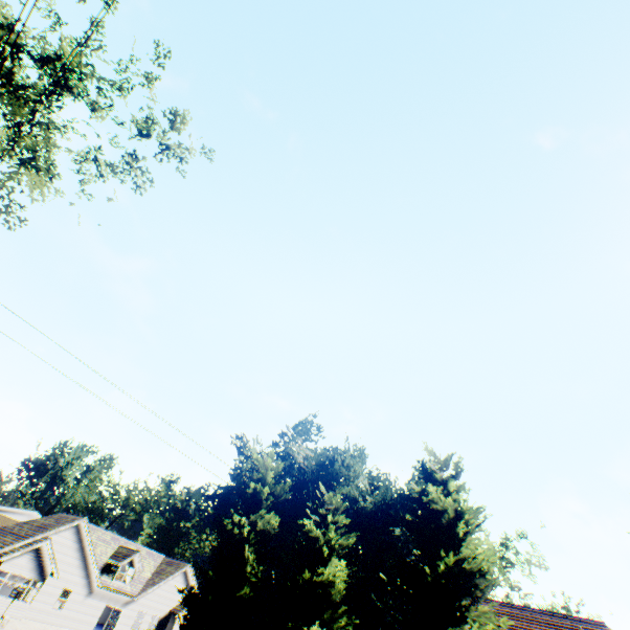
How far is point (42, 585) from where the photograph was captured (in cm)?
2908

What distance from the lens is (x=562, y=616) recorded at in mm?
13633

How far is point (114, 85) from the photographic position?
11.6 meters

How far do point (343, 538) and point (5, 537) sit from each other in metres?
36.4

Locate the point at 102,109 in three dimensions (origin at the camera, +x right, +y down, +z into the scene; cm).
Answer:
(-796, -766, 1218)

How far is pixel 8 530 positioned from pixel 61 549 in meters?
6.42

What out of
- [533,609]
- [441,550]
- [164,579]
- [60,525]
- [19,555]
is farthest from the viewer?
[164,579]

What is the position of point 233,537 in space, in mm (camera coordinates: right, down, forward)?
(-3391, 9223, 13910)

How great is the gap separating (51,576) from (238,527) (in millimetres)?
30469

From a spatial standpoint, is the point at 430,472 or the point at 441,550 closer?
the point at 441,550

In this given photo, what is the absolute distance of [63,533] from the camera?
32.0 metres

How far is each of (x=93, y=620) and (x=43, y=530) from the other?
33.8 feet

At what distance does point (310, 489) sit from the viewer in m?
17.0

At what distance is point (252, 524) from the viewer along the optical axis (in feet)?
49.6

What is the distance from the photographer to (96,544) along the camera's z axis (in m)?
36.5

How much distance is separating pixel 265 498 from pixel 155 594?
3562cm

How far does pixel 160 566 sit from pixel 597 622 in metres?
45.5

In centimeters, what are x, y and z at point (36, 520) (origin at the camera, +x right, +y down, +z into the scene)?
(-2932, 2158, 3461)

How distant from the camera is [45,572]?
2944 cm

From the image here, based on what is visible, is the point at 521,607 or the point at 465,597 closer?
the point at 465,597

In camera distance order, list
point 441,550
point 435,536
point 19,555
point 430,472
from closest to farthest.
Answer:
point 441,550 → point 435,536 → point 430,472 → point 19,555

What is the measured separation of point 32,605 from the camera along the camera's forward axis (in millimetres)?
29121

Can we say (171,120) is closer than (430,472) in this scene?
No
